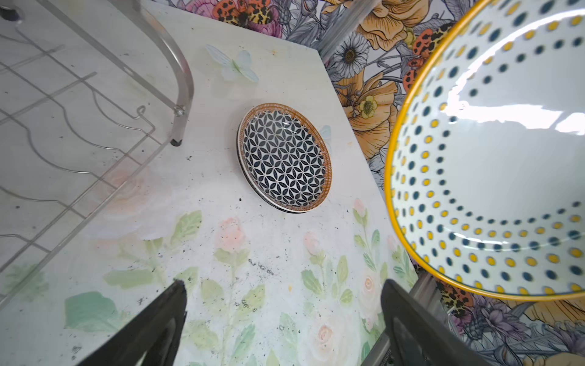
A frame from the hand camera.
Is the distance from the camera to the spot at (285,301) greater than the distance to the spot at (240,64)?
no
depth of the geometric-patterned plate near (285,158)
Reply in plain English.
In this image, the depth of the geometric-patterned plate near (285,158) is roughly 40.7 centimetres.
what is distance of the spot at (255,174) to the camera
Reply in plain English.
From the viewpoint of this photo, the spot at (255,174) is 34.6 centimetres away.
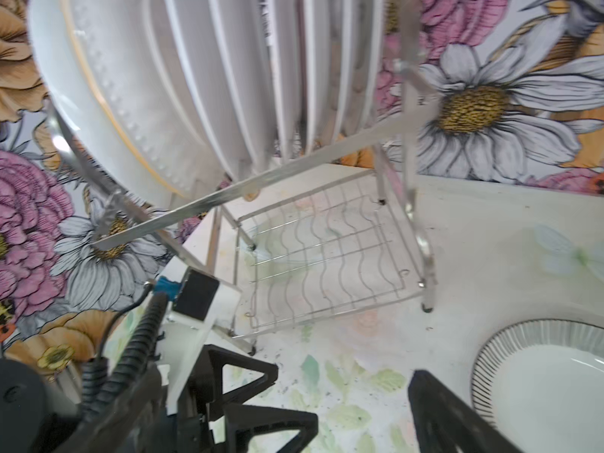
Is the distance from the camera to the spot at (8,209) greater than the distance to the plates near (204,99)?
yes
depth of the spot at (457,283)
Reply in plain English.
In this image, the depth of the spot at (457,283) is roughly 42.3 centimetres.
what is distance of the striped plate near (565,387) to the camera
Reply in plain English.
From the viewpoint of this photo, the striped plate near (565,387) is 31.7 centimetres away.
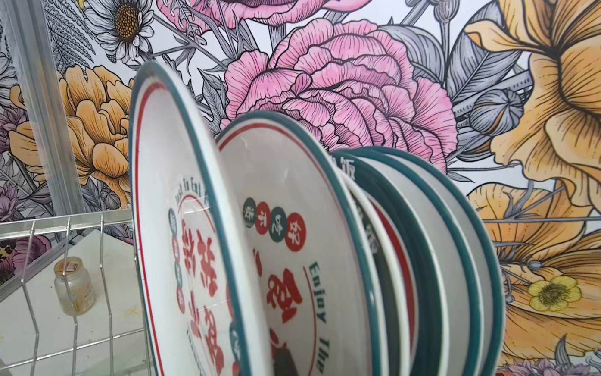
Is the distance from the camera to the spot at (591,58) greater than the distance to the spot at (573,219)?
no
depth of the spot at (265,10)
Reply in plain English.
In this image, the depth of the spot at (265,10) is roughly 35.6 centimetres.
what is distance of the spot at (163,34) to the camera
Reply in plain English.
From the viewpoint of this photo, the spot at (163,34) is 39.0 centimetres away.
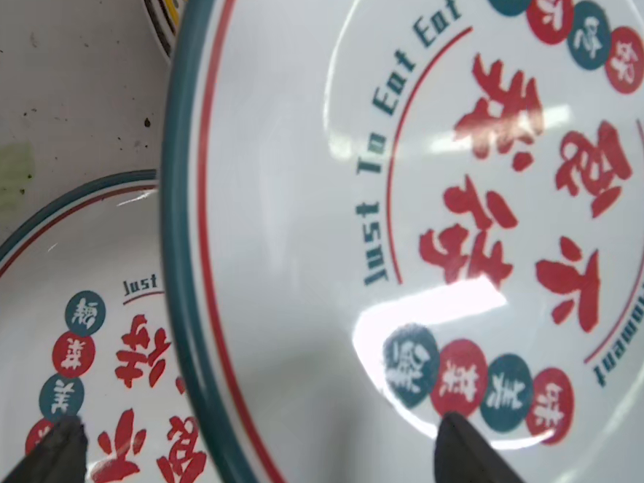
Is the distance from the camera to the white plate near (491,162) greater than the distance to the spot at (341,343)?
yes
depth of the spot at (414,440)
Reply in plain English.
In this image, the depth of the spot at (414,440) is roughly 12.3 centimetres.
what is distance of the spot at (457,369) to the camera
Reply in plain English.
From the viewpoint of this photo, the spot at (457,369) is 12.9 centimetres away.
